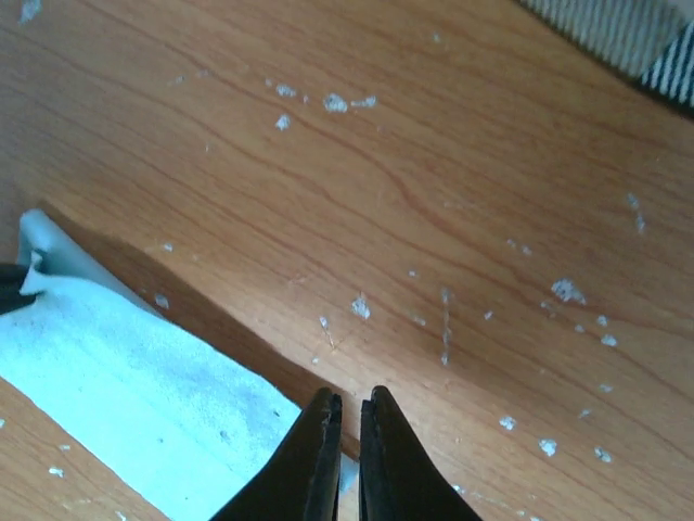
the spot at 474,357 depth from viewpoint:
119 millimeters
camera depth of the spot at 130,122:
138 millimeters
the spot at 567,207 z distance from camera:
110 millimeters
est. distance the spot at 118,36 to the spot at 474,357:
149 millimeters
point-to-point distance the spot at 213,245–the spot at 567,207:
104 millimeters
